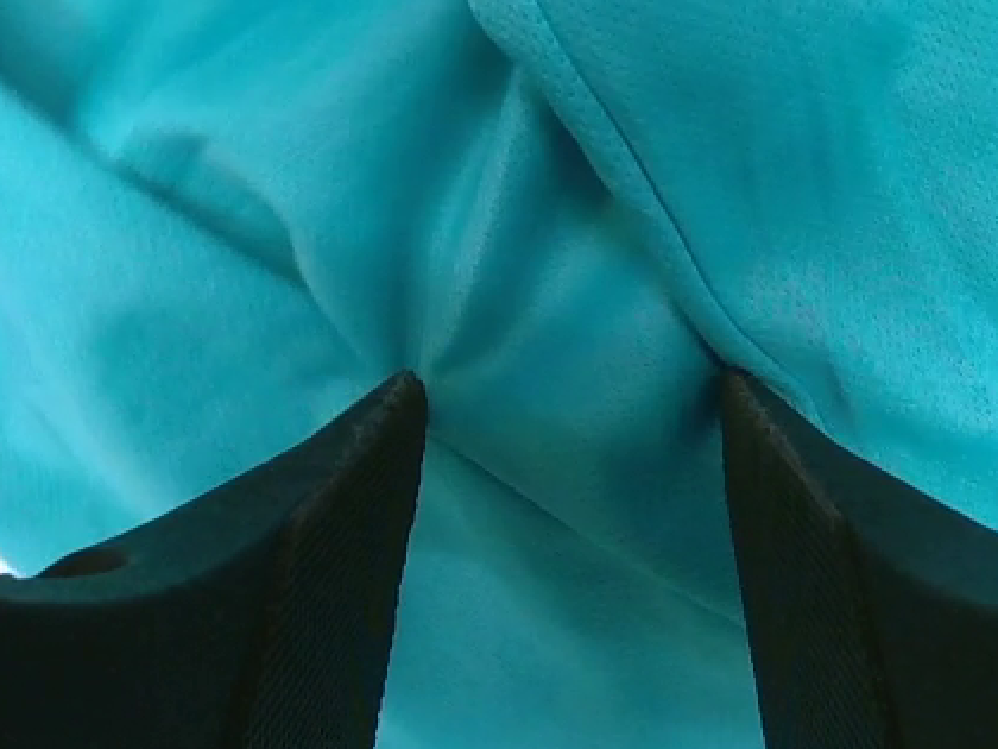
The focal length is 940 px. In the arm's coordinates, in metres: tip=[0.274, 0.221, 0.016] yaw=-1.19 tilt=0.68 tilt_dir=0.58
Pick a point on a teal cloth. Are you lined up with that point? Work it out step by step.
Teal cloth: pixel (559, 53)
Where the gripper would land, going straight down: (569, 392)
Gap right in the picture ≈ 0.002 m
Gap up in the picture ≈ 0.052 m
Picture right, in the arm's axes = (cos(yaw), sin(yaw)) = (cos(-1.19), sin(-1.19)) = (0.372, -0.928)
Picture up, in the arm's axes = (-sin(yaw), cos(yaw)) = (0.928, 0.372)
Move = gap right * picture right + gap up * picture up = 0.002 * (0.372, -0.928) + 0.052 * (0.928, 0.372) = (0.049, 0.017) m
New position = tip + move = (0.274, 0.221) + (0.049, 0.017) = (0.323, 0.238) m
Distance to move = sqrt(0.049^2 + 0.017^2) = 0.052 m
Lined up (within 0.02 m)? 0.052 >= 0.02, so no
